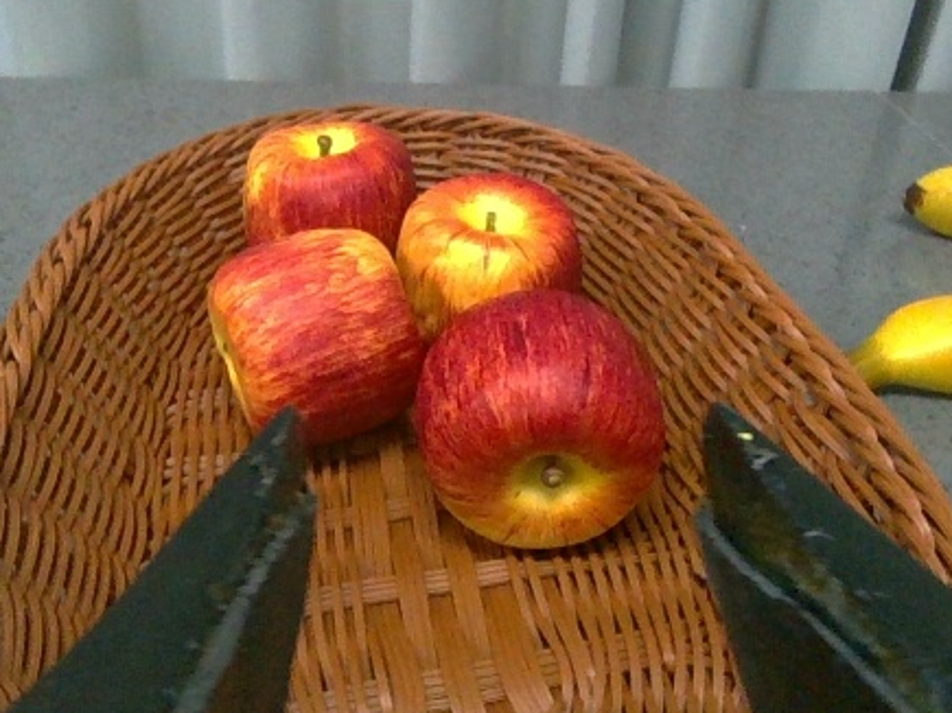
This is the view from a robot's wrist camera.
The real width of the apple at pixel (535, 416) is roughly 65 millimetres.
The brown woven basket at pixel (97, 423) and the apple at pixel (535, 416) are 136 millimetres apart.
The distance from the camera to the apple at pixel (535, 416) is 220 millimetres.
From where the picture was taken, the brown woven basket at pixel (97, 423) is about 268 millimetres away.
